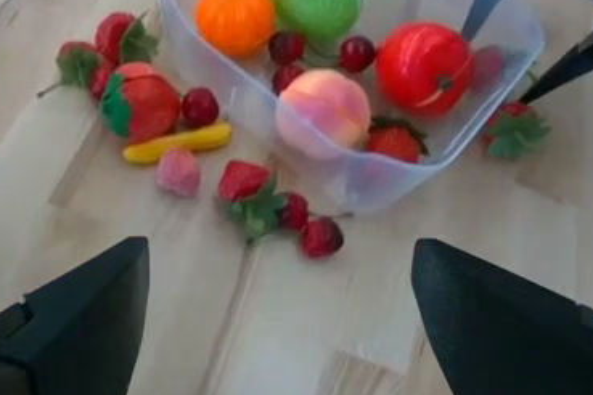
If someone said the big strawberry at (140, 106) is to the right of the red fruit at (322, 241) in this photo, would they be right?
no
Where would you grab the big strawberry at (140, 106), its right or left side, to pull it in toward the middle of the image?
right
